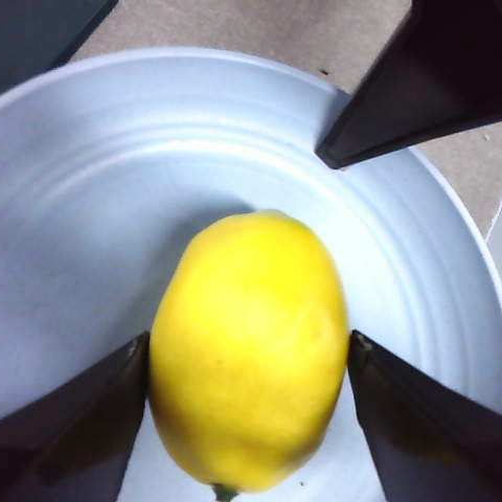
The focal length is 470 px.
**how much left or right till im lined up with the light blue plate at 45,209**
left by 7.7 centimeters

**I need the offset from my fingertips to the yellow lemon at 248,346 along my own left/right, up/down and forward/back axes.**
left by 0.0 centimeters; up by 1.8 centimeters; back by 2.8 centimeters

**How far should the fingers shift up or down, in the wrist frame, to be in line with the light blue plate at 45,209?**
up by 2.4 centimeters

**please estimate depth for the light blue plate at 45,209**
about 17.9 centimeters

